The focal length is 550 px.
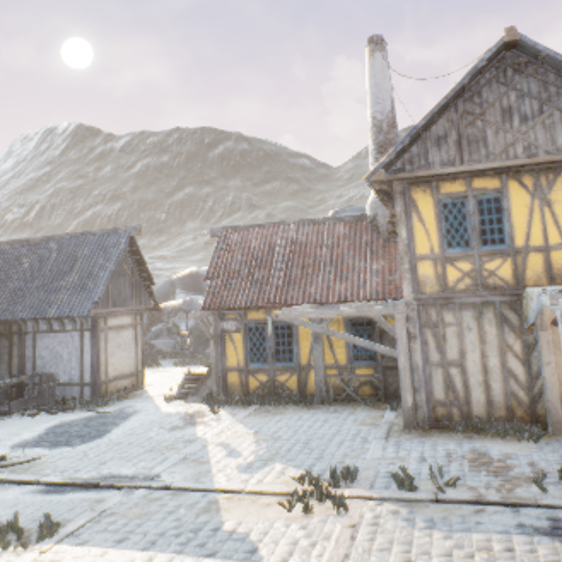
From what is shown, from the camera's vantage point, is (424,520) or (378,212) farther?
(378,212)

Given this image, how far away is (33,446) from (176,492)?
5664 millimetres

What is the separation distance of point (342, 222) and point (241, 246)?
3654mm

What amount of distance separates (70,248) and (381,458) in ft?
47.1

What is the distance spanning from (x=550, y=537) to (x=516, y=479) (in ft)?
7.19

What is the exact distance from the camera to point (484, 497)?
29.4 ft

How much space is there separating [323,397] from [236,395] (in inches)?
108

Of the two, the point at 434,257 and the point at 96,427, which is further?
the point at 96,427

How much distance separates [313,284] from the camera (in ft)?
57.3

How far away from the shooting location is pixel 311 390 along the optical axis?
17268mm

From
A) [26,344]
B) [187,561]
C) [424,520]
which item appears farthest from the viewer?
[26,344]

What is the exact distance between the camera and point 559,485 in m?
9.42

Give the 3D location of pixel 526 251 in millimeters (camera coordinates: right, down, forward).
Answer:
(5639, -724, 12622)

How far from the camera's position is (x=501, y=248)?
12801 millimetres

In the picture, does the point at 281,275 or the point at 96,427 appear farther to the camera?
the point at 281,275

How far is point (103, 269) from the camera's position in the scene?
19418 mm

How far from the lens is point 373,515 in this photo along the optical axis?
8720 millimetres

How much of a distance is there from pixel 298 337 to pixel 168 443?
17.8 ft

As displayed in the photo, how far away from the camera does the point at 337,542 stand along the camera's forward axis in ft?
25.9

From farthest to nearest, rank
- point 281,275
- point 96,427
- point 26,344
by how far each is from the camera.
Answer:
point 26,344
point 281,275
point 96,427

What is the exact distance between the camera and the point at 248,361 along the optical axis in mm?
17833

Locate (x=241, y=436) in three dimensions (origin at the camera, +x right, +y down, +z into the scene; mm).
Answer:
(-948, 3627, 13706)

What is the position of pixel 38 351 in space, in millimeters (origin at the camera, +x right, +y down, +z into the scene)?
(-8577, 2366, 19725)
